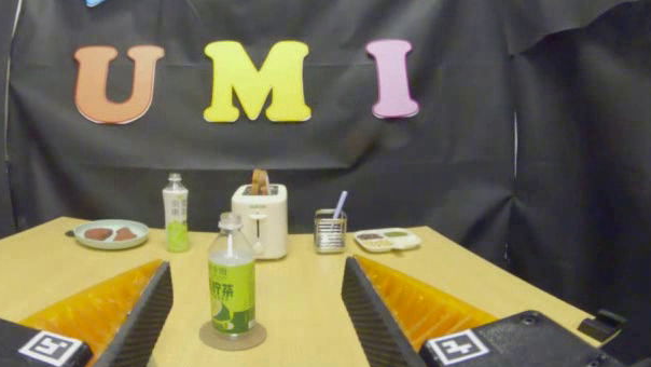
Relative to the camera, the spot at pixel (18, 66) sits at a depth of 79.4 cm.
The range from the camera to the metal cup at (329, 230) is 82.3 cm.
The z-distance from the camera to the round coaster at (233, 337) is 43.5 cm.
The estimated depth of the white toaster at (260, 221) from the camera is 73.7 cm.
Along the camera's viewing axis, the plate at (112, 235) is 75.6 cm out.
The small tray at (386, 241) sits 82.4 cm from the camera.
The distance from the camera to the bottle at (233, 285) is 42.4 cm.
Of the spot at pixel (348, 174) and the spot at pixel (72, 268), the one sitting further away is the spot at pixel (348, 174).
